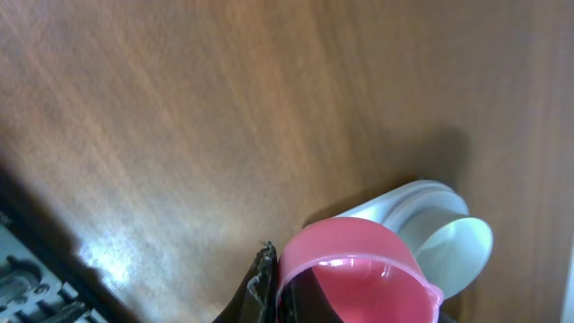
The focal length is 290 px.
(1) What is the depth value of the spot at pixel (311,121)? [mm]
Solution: 312mm from the camera.
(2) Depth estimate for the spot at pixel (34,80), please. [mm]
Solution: Estimated at 226mm.
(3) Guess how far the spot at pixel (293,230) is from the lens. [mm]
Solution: I'd say 357mm.
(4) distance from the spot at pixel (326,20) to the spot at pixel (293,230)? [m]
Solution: Straight line: 0.24m.
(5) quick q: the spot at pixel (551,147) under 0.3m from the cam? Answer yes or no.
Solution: No.
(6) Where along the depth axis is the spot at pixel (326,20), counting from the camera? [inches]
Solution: I'd estimate 11in.
